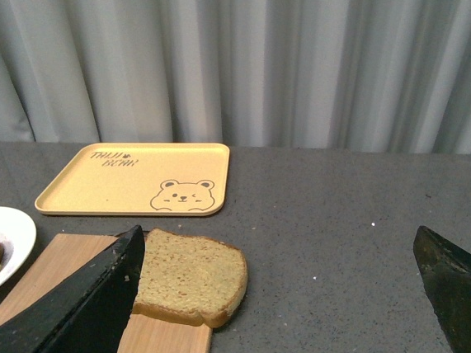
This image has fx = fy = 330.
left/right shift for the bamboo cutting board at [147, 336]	Left by 11.0 centimetres.
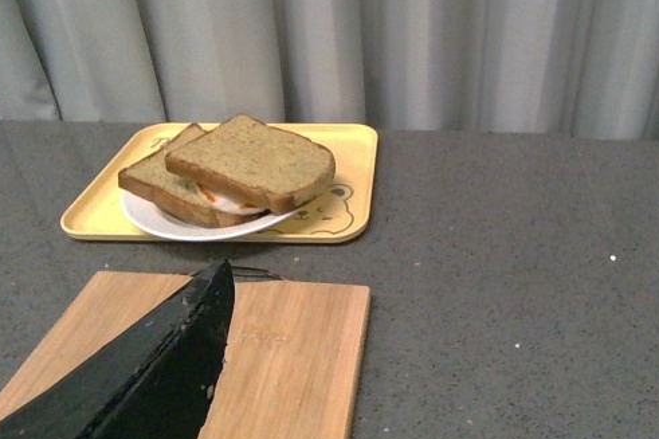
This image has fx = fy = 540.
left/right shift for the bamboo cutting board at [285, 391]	Left by 8.5 centimetres.
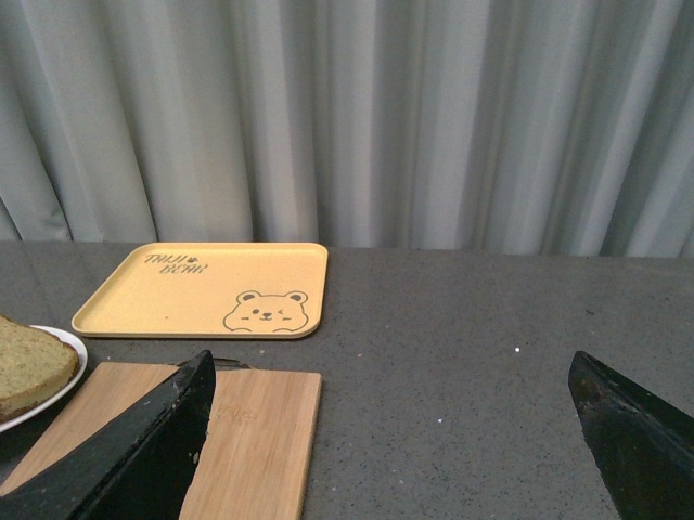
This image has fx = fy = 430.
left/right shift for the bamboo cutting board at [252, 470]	Left by 8.7 centimetres.
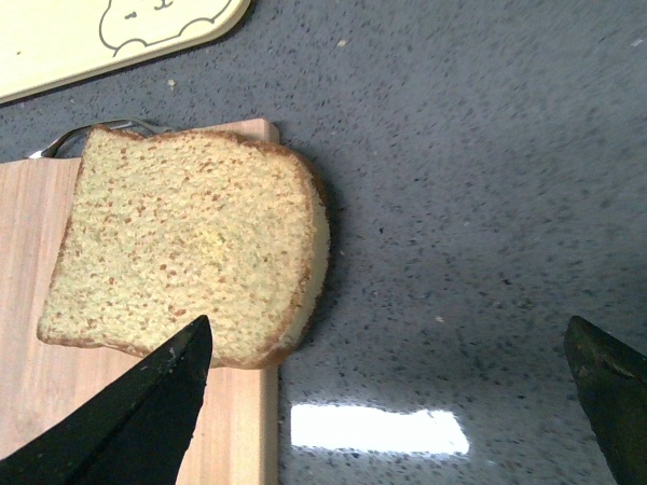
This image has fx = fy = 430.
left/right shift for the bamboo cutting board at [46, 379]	Left by 17.0 centimetres.
